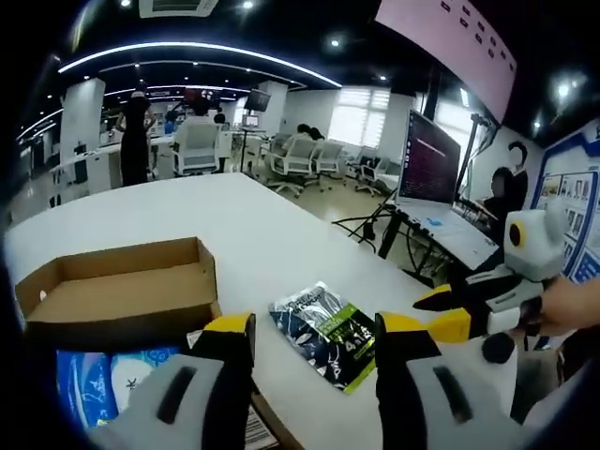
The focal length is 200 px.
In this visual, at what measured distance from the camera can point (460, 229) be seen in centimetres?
42.7

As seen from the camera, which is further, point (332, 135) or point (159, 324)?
point (332, 135)

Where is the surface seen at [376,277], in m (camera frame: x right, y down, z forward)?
(0.129, 0.098, 0.373)

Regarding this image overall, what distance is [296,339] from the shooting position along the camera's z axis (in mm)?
219

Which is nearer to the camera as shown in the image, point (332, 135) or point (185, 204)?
point (185, 204)

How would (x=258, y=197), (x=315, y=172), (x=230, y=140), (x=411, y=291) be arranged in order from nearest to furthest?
(x=411, y=291) → (x=258, y=197) → (x=315, y=172) → (x=230, y=140)

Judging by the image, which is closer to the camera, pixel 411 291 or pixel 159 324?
pixel 159 324

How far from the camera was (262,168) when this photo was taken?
134.39 inches

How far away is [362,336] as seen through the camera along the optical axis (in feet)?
0.78

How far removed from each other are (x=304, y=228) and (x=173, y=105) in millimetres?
6323

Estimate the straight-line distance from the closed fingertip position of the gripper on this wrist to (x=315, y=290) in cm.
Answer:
19.0

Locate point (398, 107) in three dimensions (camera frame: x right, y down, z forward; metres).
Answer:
(2.046, -2.845, 3.698)

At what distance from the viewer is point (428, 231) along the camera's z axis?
0.35 metres

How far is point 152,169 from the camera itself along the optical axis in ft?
6.51

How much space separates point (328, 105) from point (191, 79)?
4221 millimetres

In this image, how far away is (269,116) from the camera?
17.278 feet

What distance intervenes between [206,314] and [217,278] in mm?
151

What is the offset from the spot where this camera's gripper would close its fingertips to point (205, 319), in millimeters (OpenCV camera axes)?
(-93, 32, 22)

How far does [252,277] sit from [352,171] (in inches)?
172.34

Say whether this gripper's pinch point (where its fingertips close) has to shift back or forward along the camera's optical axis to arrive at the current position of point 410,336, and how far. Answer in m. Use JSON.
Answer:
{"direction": "back", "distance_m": 0.053}

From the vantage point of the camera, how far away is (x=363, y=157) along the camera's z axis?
409.5 centimetres

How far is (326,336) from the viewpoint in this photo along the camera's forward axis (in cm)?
23.1

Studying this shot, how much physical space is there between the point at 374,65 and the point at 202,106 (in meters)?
3.33

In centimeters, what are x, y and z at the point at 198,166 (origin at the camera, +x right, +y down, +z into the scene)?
(-125.9, -68.3, 185.4)

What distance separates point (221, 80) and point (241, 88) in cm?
73.5

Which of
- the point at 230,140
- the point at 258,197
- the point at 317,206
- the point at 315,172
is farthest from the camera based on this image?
the point at 230,140

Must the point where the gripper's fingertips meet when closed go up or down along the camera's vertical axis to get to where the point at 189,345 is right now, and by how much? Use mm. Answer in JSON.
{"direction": "down", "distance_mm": 51}
